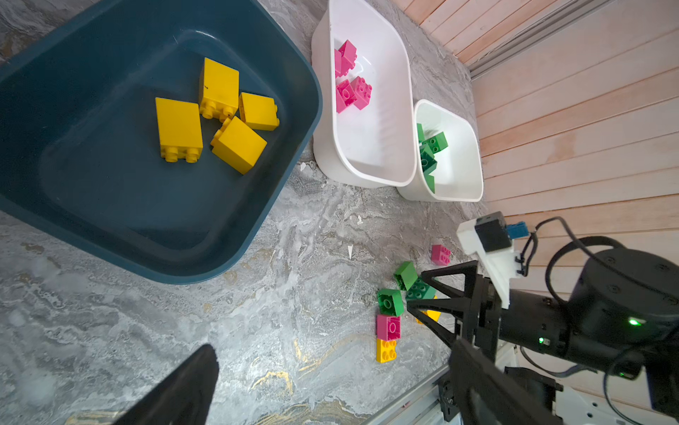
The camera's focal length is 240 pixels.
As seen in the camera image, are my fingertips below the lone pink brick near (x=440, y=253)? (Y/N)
Y.

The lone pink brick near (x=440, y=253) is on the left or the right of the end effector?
From what I can see, right.

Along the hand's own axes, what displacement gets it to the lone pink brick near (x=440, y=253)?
It's 219 mm right, 180 mm down and 328 mm forward.

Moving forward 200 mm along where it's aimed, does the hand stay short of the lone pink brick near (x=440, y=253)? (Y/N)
Y

